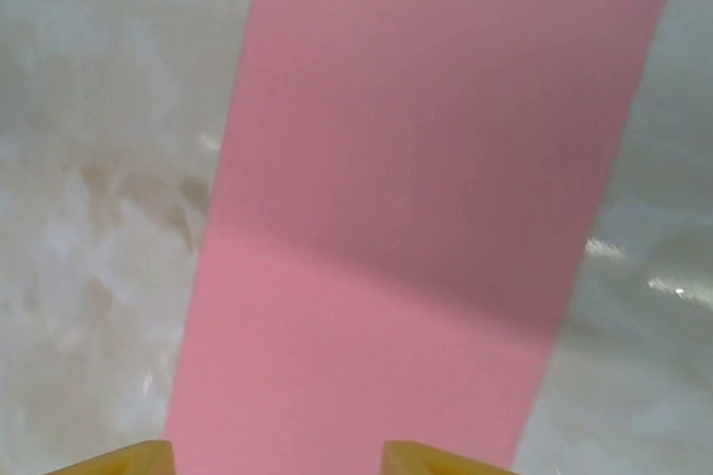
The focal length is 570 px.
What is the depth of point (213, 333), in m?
0.163
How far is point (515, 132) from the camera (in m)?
0.129
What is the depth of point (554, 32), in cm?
12.4
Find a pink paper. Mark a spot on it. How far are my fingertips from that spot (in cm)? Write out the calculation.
Where the fingertips would meet: at (279, 467), depth ≈ 9.3 cm
Pink paper: at (436, 86), depth ≈ 13.4 cm
Ahead = object depth − fingertip depth = 13.4 − 9.3 = 4.1 cm
Right of the fingertips ≈ 3.8 cm
Down from the fingertips ≈ -7.5 cm
Total distance = √(ahead² + right² + down²) = √(4.1² + 3.8² + (-7.5)²) = 9.4 cm
